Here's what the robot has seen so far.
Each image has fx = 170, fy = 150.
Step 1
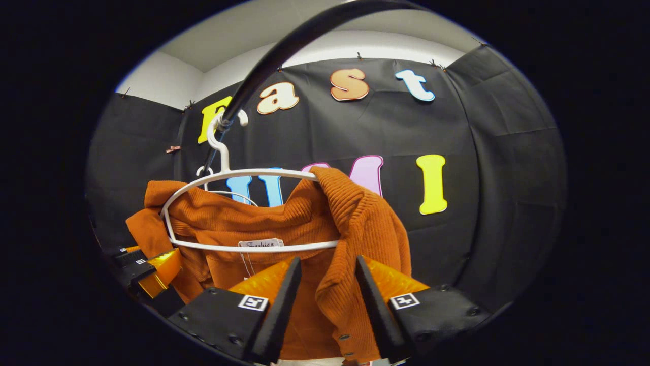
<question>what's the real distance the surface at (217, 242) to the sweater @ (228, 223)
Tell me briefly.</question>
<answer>Roughly 37 millimetres in a straight line.</answer>
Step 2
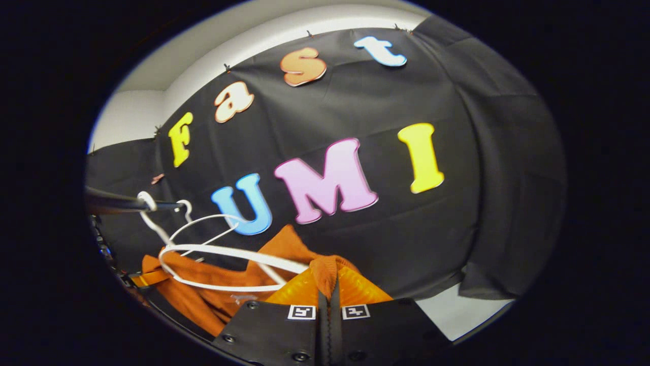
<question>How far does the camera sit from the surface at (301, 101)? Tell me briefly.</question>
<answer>570 millimetres, roughly.</answer>
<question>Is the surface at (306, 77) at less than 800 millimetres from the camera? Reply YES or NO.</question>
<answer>YES.</answer>
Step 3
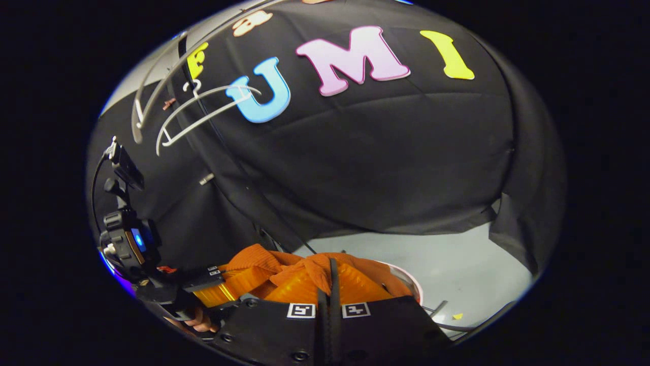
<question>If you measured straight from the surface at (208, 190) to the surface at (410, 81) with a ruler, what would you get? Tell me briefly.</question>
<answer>About 1272 millimetres.</answer>
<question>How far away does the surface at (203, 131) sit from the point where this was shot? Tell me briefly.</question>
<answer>About 682 millimetres from the camera.</answer>
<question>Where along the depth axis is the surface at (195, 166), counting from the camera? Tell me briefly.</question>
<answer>Depth: 784 millimetres.</answer>
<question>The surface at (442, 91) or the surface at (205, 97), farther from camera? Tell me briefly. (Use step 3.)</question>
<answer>the surface at (205, 97)</answer>
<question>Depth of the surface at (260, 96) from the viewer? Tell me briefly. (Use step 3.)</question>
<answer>I'd estimate 546 millimetres.</answer>
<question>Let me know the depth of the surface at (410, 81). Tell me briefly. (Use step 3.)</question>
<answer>388 millimetres, roughly.</answer>
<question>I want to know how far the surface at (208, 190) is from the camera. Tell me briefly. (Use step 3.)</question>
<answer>Estimated at 891 millimetres.</answer>
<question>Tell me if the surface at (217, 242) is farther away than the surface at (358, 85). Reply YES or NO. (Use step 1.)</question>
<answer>NO.</answer>
